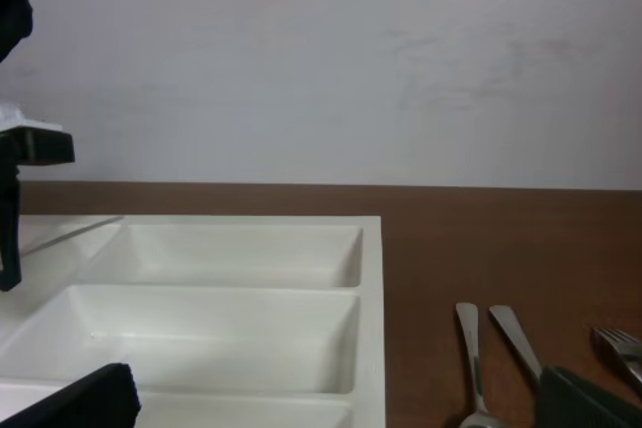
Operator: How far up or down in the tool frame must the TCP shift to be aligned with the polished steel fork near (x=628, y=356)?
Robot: 139 mm down
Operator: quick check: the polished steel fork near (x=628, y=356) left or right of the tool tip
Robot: right
